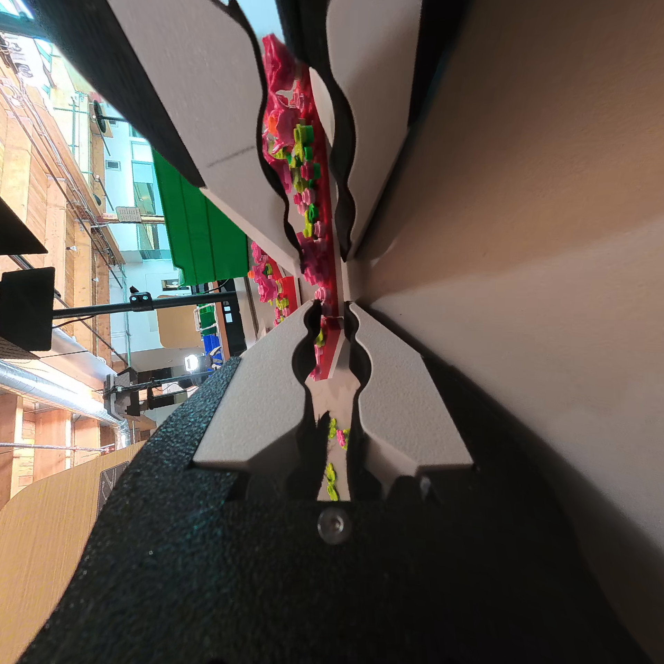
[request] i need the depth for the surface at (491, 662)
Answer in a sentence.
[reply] From where the picture was taken, the surface at (491, 662) is about 3.7 cm away.
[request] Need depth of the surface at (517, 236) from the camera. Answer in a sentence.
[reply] Relative to the camera, the surface at (517, 236) sits at a depth of 7.1 cm.
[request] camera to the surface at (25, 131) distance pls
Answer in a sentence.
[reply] From the viewpoint of this photo, the surface at (25, 131) is 442.0 cm away.
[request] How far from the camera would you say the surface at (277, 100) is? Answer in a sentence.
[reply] The depth of the surface at (277, 100) is 13.1 cm.
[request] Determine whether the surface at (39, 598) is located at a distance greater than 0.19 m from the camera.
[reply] Yep
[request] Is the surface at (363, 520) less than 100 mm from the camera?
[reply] Yep
